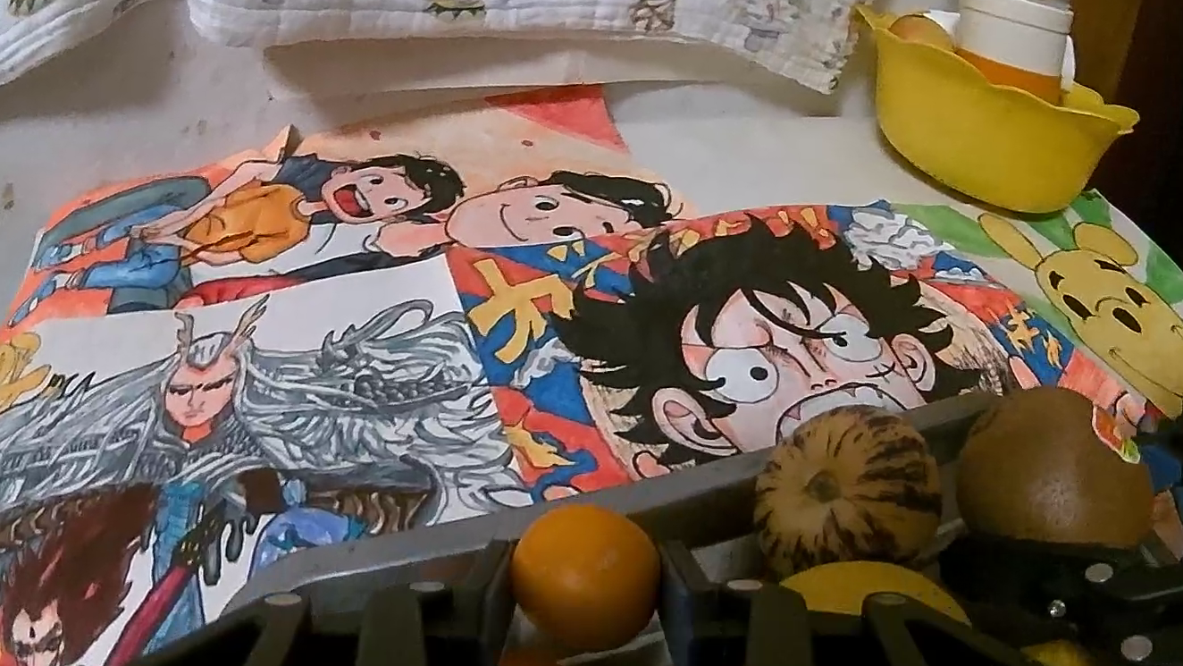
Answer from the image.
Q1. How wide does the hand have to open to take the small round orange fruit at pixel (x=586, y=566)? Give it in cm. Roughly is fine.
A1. about 3 cm

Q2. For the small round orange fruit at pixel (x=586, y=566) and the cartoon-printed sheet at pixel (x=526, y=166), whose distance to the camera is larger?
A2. the cartoon-printed sheet

